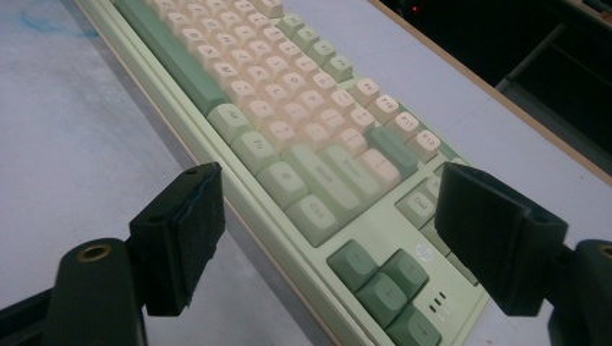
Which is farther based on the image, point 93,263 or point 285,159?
point 285,159

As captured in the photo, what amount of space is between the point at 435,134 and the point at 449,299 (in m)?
0.121

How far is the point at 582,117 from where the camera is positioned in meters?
1.321

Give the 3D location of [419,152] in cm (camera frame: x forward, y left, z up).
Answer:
(20.4, -7.4, 1.4)

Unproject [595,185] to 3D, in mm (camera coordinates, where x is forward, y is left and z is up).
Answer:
(346, -322, -14)

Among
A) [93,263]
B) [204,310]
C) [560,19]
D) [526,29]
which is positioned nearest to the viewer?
[93,263]

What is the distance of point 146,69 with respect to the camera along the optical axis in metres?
0.184

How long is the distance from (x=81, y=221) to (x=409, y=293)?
0.494 ft

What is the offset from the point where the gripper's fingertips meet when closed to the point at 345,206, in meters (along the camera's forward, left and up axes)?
(0.044, -0.011, -0.010)

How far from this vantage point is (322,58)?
234 mm

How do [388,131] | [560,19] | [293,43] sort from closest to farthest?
1. [388,131]
2. [293,43]
3. [560,19]

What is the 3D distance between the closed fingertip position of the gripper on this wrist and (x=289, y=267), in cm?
5.2

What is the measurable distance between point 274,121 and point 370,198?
70 mm

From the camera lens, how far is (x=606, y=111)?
1261 millimetres

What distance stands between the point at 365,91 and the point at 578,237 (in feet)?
0.754

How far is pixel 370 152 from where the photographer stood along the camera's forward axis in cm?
18.7

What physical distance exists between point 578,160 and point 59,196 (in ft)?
1.669

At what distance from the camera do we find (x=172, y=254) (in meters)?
0.066

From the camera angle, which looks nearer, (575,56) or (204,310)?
(204,310)

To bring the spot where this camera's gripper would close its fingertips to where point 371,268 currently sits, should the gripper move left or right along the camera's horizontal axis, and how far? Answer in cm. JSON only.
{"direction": "right", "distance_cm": 2.1}

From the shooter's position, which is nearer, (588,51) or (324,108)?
(324,108)

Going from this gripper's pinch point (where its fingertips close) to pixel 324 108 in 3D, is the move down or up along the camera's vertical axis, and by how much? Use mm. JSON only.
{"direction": "up", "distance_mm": 48}

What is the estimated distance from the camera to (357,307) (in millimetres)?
133

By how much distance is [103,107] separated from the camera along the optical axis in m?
0.180

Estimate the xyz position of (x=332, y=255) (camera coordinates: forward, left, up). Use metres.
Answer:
(0.145, -0.013, -0.038)

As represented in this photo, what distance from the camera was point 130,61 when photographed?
0.637 feet

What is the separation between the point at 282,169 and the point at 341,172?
34 mm
